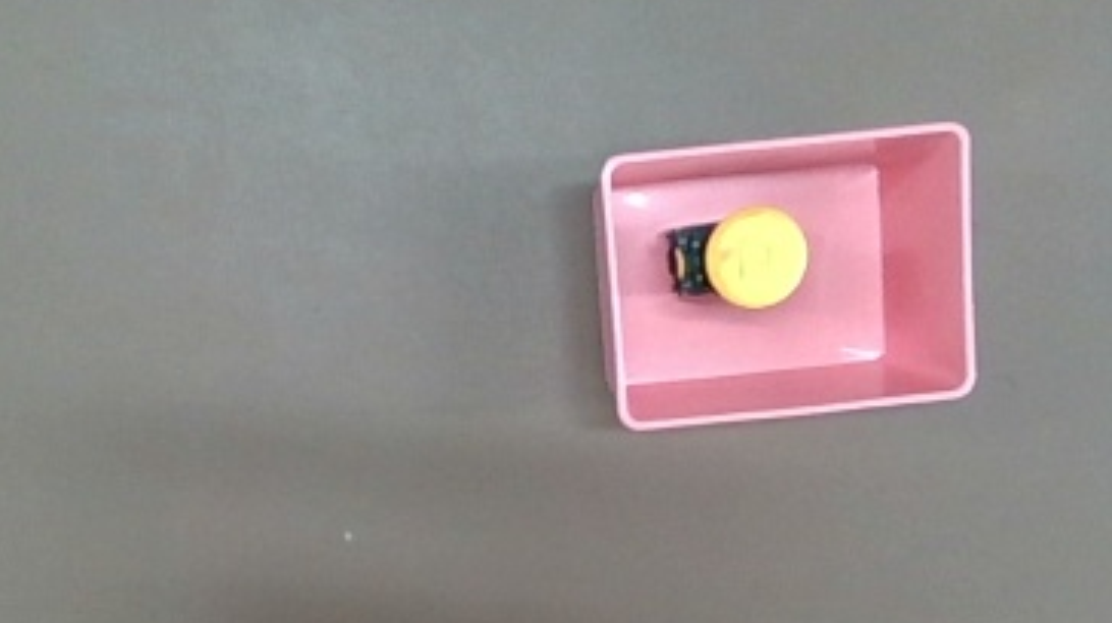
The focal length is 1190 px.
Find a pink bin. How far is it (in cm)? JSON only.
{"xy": [878, 334], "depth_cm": 53.8}
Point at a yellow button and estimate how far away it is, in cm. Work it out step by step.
Pixel: (756, 261)
Opposite edges: (707, 258), (808, 258)
Size in pixels = 808 − 707 = 101 px
Real size ≈ 4.0 cm
Depth = focal length × real size ÷ size in pixels = 1190 × 4.0 ÷ 101 = 47.1 cm
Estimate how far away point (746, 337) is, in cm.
53.9
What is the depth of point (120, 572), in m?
0.559
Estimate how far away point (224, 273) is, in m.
0.537
